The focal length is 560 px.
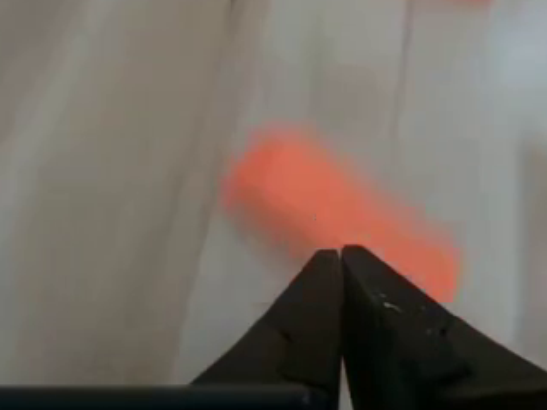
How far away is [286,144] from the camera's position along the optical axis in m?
0.138

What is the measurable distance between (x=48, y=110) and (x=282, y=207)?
5.6 cm

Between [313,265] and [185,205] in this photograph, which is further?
[185,205]

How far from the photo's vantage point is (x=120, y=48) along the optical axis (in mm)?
132

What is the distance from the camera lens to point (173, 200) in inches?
4.84

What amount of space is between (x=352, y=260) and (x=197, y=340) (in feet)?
0.124

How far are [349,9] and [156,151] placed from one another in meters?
0.077

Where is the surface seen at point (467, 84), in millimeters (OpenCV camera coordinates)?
(60, -37, 168)

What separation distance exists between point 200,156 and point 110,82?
1.06 inches

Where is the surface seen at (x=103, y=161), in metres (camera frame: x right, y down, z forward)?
(-0.037, -0.010, 0.121)

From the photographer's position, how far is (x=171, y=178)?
0.409 ft

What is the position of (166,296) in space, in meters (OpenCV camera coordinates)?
(-0.022, 0.019, 0.115)

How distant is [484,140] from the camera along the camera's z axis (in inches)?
6.39

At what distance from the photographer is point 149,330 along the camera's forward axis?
112 millimetres

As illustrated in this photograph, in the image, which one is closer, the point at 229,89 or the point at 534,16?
the point at 229,89

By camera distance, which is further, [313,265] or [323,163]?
[323,163]

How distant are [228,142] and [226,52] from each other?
2.6 centimetres

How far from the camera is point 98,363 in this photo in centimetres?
10.7

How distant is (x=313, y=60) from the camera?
15.1 centimetres

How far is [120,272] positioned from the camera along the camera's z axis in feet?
0.374

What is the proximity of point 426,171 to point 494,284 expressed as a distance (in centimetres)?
3.5

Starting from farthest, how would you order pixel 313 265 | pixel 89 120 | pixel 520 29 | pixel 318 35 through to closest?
pixel 520 29
pixel 318 35
pixel 89 120
pixel 313 265

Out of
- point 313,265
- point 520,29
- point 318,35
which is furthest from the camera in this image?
point 520,29
